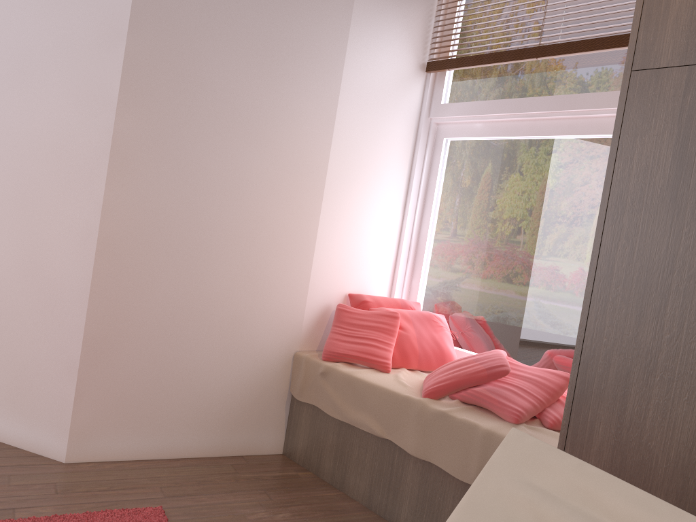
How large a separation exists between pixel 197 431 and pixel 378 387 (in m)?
0.90

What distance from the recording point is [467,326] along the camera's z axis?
3.16 meters

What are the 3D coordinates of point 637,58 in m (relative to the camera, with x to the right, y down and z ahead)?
(0.92, -0.64, 1.91)

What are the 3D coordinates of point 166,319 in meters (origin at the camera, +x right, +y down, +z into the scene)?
(-0.81, 0.26, 2.68)

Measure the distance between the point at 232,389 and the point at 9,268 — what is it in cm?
112

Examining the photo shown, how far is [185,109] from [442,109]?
142 centimetres

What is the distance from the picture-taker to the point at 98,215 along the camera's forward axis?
251 centimetres

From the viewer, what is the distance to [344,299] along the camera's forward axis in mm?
3186

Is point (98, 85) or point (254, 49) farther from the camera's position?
point (254, 49)

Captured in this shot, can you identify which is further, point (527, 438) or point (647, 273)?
point (647, 273)

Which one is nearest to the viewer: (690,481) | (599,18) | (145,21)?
(690,481)

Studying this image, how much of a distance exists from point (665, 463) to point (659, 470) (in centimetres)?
3

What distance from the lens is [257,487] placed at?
2.61 m

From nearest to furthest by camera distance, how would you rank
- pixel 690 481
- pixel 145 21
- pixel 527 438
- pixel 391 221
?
pixel 527 438
pixel 690 481
pixel 145 21
pixel 391 221

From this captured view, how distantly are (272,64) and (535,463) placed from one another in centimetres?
216

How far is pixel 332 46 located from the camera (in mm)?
2930

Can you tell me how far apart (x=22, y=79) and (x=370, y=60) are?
1.62 metres

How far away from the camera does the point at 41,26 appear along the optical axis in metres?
2.61

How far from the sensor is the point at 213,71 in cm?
267

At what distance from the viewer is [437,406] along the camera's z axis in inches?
93.4

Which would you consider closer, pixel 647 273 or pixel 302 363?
pixel 647 273

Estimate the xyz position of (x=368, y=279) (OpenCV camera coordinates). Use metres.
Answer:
(0.11, 0.10, 3.28)

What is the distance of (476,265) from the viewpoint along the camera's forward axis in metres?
3.15
